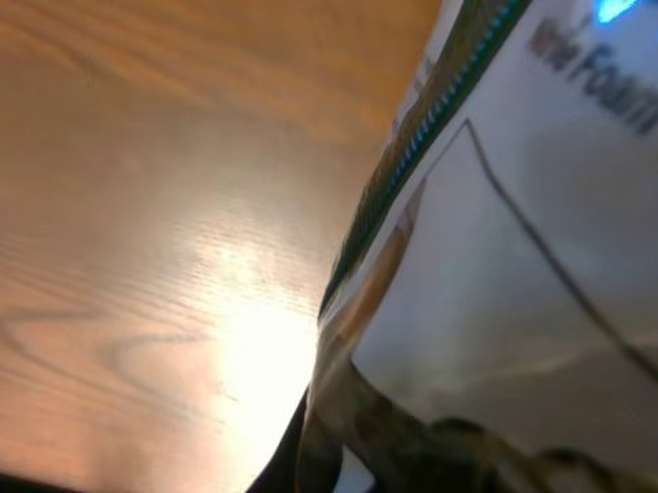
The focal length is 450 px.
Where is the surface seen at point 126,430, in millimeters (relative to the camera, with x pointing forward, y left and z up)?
(400, 179, -164)

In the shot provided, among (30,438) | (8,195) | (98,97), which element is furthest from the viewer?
(30,438)

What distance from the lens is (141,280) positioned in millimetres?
345

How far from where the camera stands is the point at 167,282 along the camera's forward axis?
0.344 metres

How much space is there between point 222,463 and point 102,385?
0.412ft

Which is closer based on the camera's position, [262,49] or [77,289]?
[262,49]

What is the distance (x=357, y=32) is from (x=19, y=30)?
218mm

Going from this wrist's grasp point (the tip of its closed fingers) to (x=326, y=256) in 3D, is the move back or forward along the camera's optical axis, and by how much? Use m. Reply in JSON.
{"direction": "forward", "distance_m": 0.229}

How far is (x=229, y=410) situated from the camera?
38.0cm

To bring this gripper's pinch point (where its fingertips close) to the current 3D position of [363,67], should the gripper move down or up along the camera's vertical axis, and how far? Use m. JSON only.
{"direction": "up", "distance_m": 0.147}

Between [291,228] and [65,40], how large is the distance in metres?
0.190

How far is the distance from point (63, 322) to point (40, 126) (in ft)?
0.511

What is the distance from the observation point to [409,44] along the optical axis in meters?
0.270

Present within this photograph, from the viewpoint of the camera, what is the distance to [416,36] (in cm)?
26.8

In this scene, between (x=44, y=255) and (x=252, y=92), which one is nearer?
(x=252, y=92)

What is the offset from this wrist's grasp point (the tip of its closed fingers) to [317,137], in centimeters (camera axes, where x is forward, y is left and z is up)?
(20.0, 1.1, 10.7)

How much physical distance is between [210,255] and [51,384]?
0.198m

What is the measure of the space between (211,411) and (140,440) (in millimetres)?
79

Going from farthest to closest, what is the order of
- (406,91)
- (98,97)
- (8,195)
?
(8,195) > (98,97) > (406,91)

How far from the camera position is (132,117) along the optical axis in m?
0.303

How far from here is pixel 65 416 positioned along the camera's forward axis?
401 mm

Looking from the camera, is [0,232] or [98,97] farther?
[0,232]

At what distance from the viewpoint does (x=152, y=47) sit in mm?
286

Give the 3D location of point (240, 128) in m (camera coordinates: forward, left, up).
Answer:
(0.298, 0.059, 0.079)

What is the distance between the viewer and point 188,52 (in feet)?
0.936

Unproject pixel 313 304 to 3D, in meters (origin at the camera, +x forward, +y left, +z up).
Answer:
(0.339, 0.012, -0.044)

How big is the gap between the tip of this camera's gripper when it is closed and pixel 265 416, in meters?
0.310
